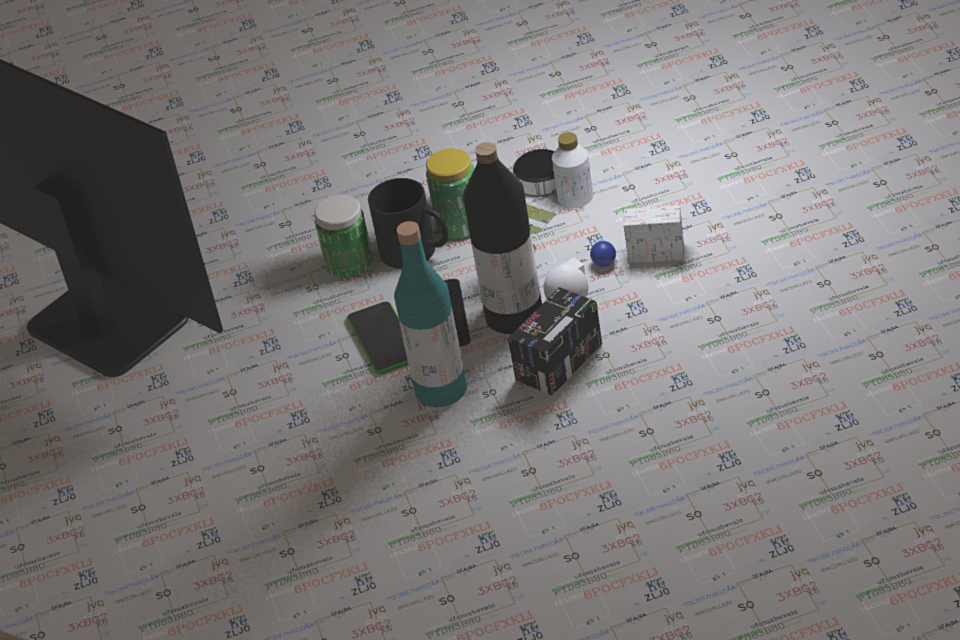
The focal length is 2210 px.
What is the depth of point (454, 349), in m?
3.124
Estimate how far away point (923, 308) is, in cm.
318.5
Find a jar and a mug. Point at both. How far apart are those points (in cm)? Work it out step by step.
Jar: at (343, 236), depth ≈ 335.9 cm
Mug: at (398, 209), depth ≈ 344.7 cm
Gap across the image ≈ 9.2 cm
Depth gap = 344.7 − 335.9 = 8.8 cm
Distance = √(gap across the image² + depth gap²) = √(9.2² + 8.8²) = 12.7 cm
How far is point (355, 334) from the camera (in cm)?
330.5
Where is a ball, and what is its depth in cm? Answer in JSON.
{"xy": [603, 253], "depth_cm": 332.5}
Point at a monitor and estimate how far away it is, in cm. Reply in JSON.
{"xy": [100, 222], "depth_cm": 321.5}
